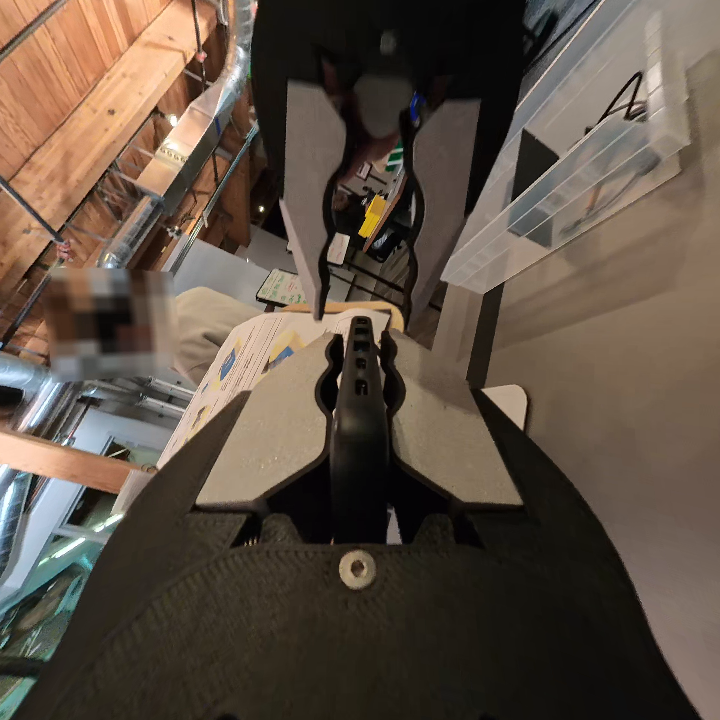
Find the distance between point <265, 469> and the camera.
=> 0.069 m.
For this image, determine the depth of point <176, 171>.
=> 2.998 m.
Please report the distance between the lens and point <92, 549>.
=> 4.209 m.
Is point <191, 453> more than 0.1 m from where the picture was taken? (yes/no)
=> No.
How much distance separates the camera from point <165, 108>?
=> 3.689 m.
